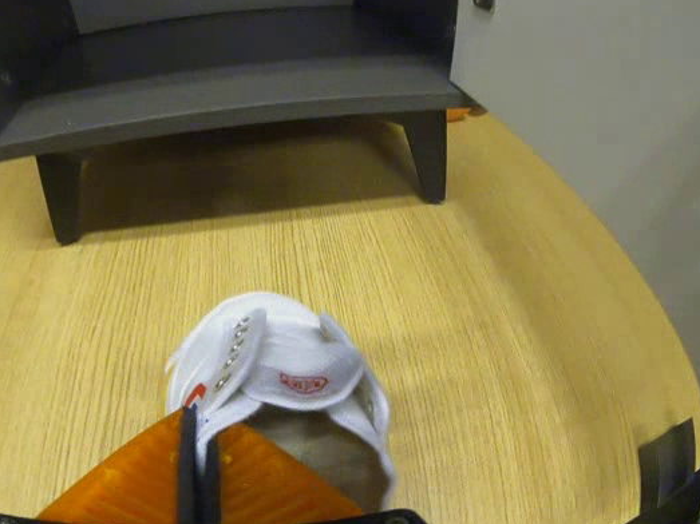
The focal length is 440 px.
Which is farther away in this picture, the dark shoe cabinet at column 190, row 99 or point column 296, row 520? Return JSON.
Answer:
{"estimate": "dark shoe cabinet at column 190, row 99"}
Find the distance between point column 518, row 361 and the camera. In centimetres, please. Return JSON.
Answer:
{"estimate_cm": 25.6}
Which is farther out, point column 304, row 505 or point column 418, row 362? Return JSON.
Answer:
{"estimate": "point column 418, row 362"}
